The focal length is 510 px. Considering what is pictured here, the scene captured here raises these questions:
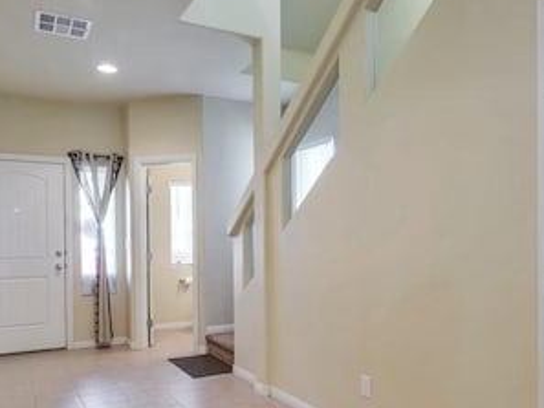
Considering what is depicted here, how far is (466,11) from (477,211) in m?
0.86

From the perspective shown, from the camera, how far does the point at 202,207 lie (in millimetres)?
5503

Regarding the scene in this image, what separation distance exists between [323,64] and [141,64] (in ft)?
6.48

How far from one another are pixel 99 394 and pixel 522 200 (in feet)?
10.9

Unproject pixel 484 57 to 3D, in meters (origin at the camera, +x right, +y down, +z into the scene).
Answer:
(0.89, -0.60, 2.16)

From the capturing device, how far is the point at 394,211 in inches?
103

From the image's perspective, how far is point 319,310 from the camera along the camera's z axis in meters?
3.24

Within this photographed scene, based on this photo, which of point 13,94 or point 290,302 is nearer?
point 290,302

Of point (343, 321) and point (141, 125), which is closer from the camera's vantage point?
point (343, 321)

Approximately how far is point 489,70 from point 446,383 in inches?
54.5

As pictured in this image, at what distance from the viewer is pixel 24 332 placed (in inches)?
208

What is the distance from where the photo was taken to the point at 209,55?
438cm

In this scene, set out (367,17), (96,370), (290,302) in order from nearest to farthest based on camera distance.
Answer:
(367,17) < (290,302) < (96,370)

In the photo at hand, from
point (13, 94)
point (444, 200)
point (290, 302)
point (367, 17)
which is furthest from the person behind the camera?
point (13, 94)

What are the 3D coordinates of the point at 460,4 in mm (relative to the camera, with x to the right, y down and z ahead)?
(822, -859, 2272)

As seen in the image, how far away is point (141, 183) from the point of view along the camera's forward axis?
565cm

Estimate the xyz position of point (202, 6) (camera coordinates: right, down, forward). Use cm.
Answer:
(-49, -138, 371)

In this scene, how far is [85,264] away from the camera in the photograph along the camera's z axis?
562 centimetres

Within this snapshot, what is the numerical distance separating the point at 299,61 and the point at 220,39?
1.53 metres

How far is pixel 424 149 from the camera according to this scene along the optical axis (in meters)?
2.44

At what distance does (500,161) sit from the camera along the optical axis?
2062mm

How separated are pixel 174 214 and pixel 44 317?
7.37 feet

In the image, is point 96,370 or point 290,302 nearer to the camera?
point 290,302
